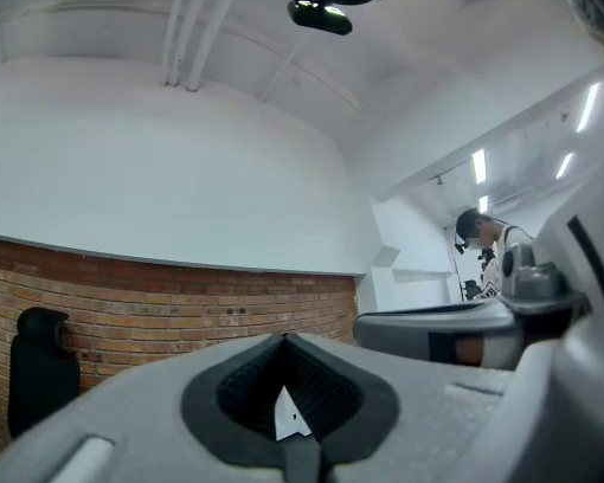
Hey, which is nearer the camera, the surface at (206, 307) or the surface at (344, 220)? the surface at (206, 307)
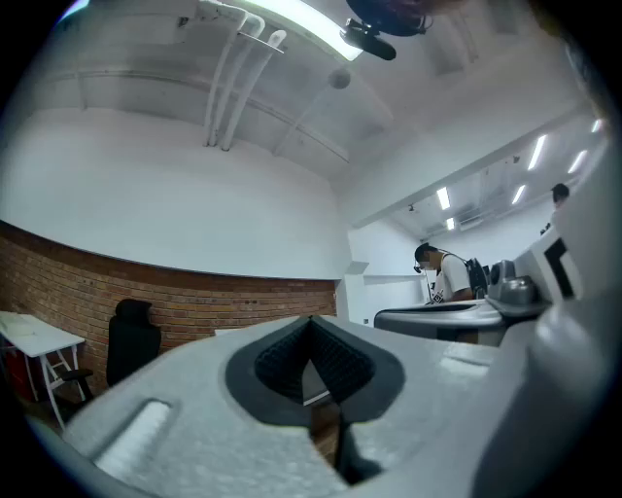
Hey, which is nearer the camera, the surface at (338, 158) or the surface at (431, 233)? the surface at (338, 158)
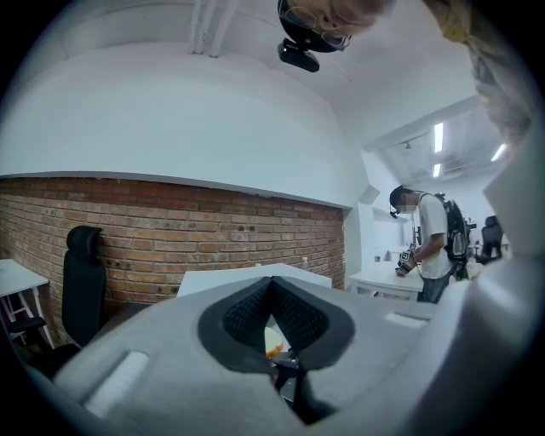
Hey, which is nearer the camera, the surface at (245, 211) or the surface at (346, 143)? the surface at (245, 211)
